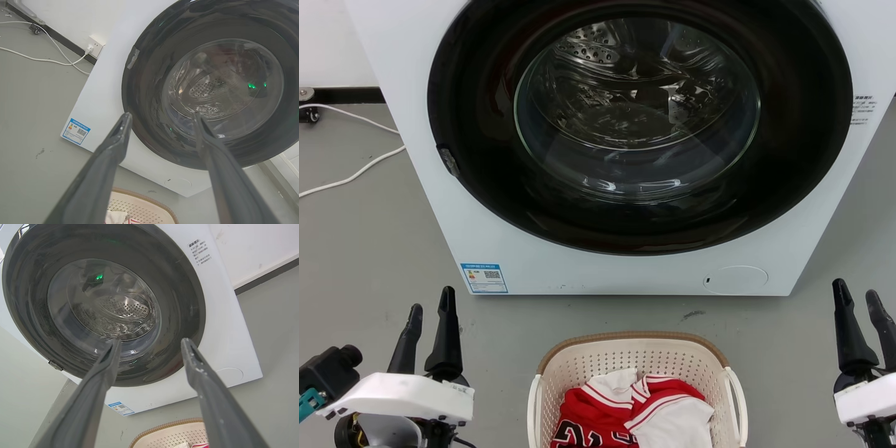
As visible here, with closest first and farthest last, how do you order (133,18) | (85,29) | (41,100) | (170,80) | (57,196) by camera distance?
(133,18) → (170,80) → (57,196) → (41,100) → (85,29)

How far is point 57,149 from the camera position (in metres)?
0.574

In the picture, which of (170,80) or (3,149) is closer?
(170,80)

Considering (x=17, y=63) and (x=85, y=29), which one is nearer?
(x=17, y=63)

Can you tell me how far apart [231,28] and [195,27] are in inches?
2.84

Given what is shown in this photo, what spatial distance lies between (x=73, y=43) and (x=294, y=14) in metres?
1.088

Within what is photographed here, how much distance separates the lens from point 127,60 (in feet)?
1.101

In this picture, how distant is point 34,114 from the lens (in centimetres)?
61.5

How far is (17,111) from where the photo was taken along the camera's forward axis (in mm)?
588

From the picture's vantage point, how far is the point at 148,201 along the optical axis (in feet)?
1.528

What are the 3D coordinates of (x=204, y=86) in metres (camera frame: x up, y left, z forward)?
(0.070, -0.152, 0.415)

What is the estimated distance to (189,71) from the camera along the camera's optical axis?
388mm

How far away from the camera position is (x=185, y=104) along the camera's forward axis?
459 mm

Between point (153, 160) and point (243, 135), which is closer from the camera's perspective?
point (243, 135)

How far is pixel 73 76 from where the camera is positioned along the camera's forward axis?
0.872m

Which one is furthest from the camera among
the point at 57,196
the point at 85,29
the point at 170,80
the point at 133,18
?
the point at 85,29

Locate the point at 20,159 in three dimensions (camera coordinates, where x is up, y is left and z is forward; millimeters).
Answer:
(-146, 393, 497)

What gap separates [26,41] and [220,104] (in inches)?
40.17

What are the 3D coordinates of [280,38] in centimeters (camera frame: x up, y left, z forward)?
(14.7, -26.2, 27.0)

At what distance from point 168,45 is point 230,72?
0.180m

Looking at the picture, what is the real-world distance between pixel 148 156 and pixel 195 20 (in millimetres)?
451

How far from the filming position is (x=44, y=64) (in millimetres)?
812

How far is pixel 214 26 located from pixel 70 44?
38.78 inches
